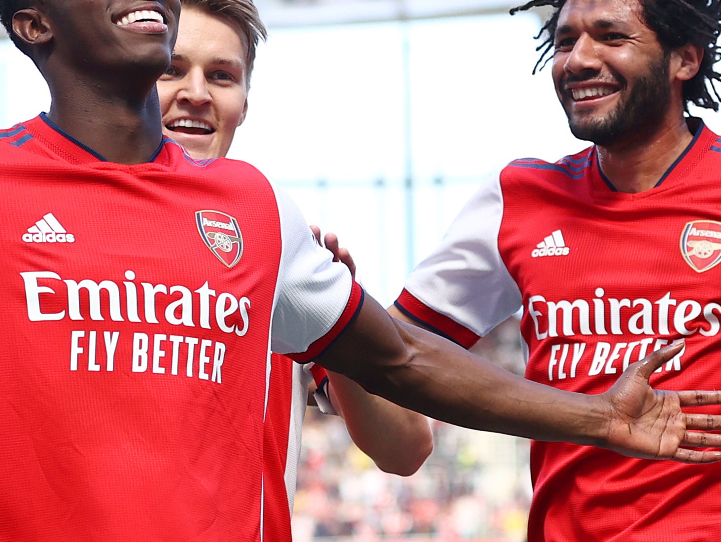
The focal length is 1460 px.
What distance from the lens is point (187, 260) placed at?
9.89ft

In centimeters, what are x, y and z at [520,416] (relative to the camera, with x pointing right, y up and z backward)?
(36, -33, -337)

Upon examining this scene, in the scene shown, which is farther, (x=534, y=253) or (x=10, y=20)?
(x=534, y=253)

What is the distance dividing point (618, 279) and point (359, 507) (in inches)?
829

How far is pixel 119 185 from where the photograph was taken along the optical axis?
3053 mm

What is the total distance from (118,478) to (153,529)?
118mm

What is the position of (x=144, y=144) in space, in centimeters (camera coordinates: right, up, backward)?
(-47, 28, -319)

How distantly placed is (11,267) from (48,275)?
0.25 ft

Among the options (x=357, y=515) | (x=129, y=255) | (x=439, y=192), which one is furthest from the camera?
(x=439, y=192)

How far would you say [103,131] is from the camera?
3.13 metres

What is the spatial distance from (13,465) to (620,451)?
1.40m

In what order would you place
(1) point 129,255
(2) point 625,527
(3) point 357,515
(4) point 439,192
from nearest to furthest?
(1) point 129,255, (2) point 625,527, (3) point 357,515, (4) point 439,192

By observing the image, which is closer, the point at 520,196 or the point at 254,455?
the point at 254,455

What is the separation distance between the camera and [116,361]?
113 inches

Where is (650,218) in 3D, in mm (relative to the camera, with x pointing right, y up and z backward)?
(863, 156, -4370)

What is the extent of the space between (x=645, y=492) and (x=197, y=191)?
1.68 meters

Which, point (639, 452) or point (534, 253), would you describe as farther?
point (534, 253)

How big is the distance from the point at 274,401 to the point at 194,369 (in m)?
1.21

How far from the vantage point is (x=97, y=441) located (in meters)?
2.82

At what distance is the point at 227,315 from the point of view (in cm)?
304

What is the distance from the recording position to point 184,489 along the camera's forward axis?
287cm

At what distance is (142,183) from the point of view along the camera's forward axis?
3.08 meters

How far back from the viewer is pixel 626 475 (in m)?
4.12
